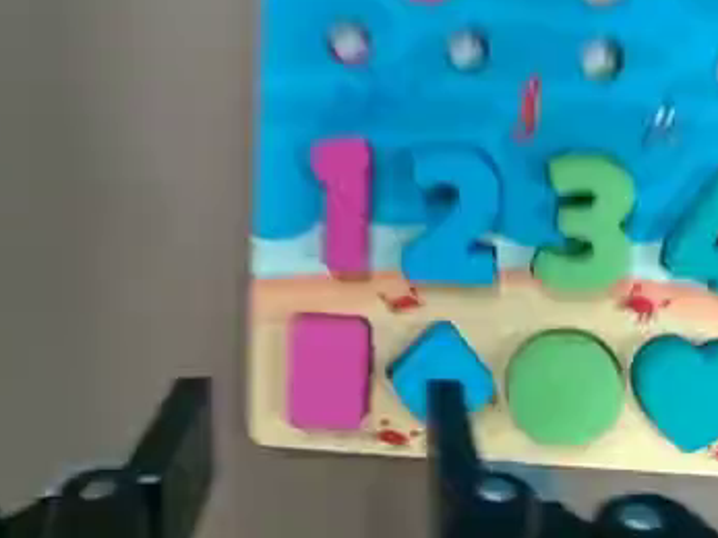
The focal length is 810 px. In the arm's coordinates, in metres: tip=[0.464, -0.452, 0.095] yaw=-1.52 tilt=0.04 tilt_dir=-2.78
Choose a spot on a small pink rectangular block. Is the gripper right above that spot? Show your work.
Small pink rectangular block: pixel (330, 352)
Where the gripper would land: (336, 283)
Offset right in the picture ≈ -0.002 m
Offset up in the picture ≈ -0.020 m
Picture right, in the arm's axes = (cos(yaw), sin(yaw)) = (cos(-1.52), sin(-1.52)) = (0.051, -0.999)
Picture up, in the arm's axes = (-sin(yaw), cos(yaw)) = (0.999, 0.051)
Move = offset right * picture right + offset up * picture up = -0.002 * (0.051, -0.999) + (-0.020) * (0.999, 0.051) = (-0.020, 0.001) m
Target = tip + move = (0.464, -0.452) + (-0.020, 0.001) = (0.444, -0.451) m
Distance to move = sqrt((-0.020)^2 + 0.001^2) = 0.02002 m
Lined up (within 0.02 m)? 0.02002 >= 0.02, so no
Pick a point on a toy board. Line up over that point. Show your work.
Toy board: pixel (638, 152)
Where the gripper would land: (336, 283)
Offset right in the picture ≈ 0.085 m
Offset up in the picture ≈ 0.040 m
Picture right, in the arm's axes = (cos(yaw), sin(yaw)) = (cos(-1.52), sin(-1.52)) = (0.051, -0.999)
Picture up, in the arm's axes = (-sin(yaw), cos(yaw)) = (0.999, 0.051)
Move = offset right * picture right + offset up * picture up = 0.085 * (0.051, -0.999) + 0.040 * (0.999, 0.051) = (0.044, -0.083) m
Target = tip + move = (0.464, -0.452) + (0.044, -0.083) = (0.508, -0.535) m
Distance to move = sqrt(0.044^2 + (-0.083)^2) = 0.094 m
Already lined up (within 0.02 m)? 0.094 >= 0.02, so no
